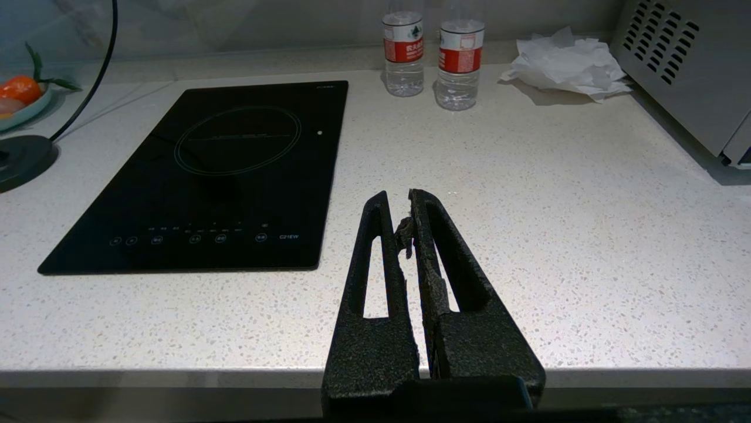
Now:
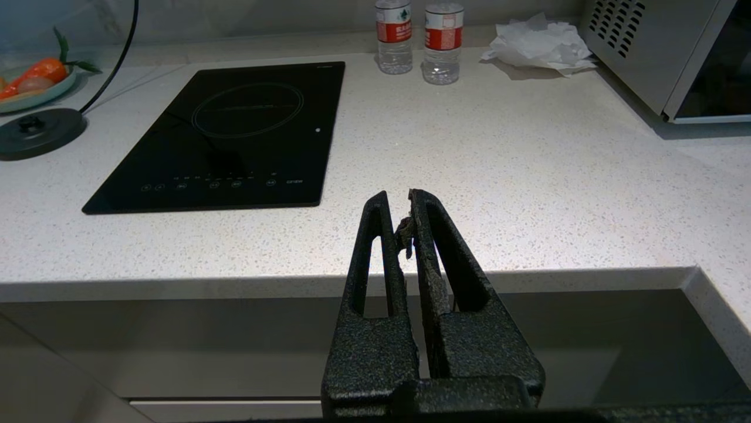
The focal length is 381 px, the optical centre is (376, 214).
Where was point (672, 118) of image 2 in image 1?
[736, 163]
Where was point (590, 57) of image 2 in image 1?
[624, 79]
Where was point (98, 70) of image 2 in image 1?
[78, 88]
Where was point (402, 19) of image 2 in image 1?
[413, 36]
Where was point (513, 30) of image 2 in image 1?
[536, 46]
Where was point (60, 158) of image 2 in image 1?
[22, 197]
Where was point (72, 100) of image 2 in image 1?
[44, 124]
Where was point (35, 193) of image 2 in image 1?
out of view
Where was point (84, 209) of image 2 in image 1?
[41, 269]
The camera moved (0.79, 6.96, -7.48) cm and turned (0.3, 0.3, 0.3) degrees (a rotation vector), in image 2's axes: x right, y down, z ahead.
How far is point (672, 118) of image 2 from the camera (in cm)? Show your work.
In image 1: (736, 163)
Lens distortion: small
Corrected for the turn = (736, 163) rotated by (-0.3, -0.3, -0.3) degrees = (732, 163)
Parallax in x = 732 − 672 = 60 px
Pixels from centre = 732 − 376 = 356 px
Depth = (focal length × move right − pixels from centre × move ahead) ÷ parallax = (381 × 0.79 − 356 × (-7.48)) ÷ 60 = (300.99 − (-2662.88)) ÷ 60 = 2963.87 ÷ 60 = 49.4 cm
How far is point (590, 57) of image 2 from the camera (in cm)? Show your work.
In image 1: (624, 79)
Lens distortion: small
Corrected for the turn = (624, 79) rotated by (-0.3, -0.3, -0.3) degrees = (620, 80)
Parallax in x = 620 − 590 = 30 px
Pixels from centre = 620 − 376 = 244 px
Depth = (focal length × move right − pixels from centre × move ahead) ÷ parallax = (381 × 0.79 − 244 × (-7.48)) ÷ 30 = (300.99 − (-1825.12)) ÷ 30 = 2126.11 ÷ 30 = 70.9 cm
